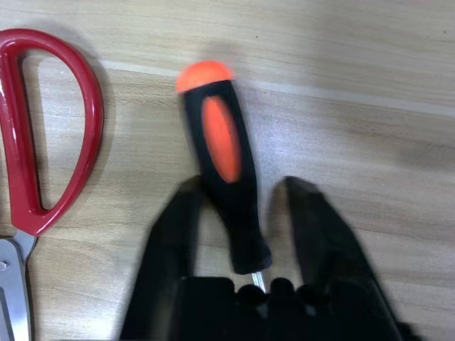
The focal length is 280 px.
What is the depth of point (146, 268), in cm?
7.1
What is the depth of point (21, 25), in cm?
11.5
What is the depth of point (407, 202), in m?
0.12
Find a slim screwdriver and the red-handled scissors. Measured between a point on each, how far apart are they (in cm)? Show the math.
Slim screwdriver: at (224, 192), depth ≈ 10.4 cm
Red-handled scissors: at (43, 136), depth ≈ 11.9 cm
Difference across the image ≈ 8.0 cm
Depth difference = 11.9 - 10.4 = 1.5 cm
Straight-line distance = sqrt(difference across the image^2 + depth difference^2) = sqrt(8.0^2 + 1.5^2) = 8.1 cm
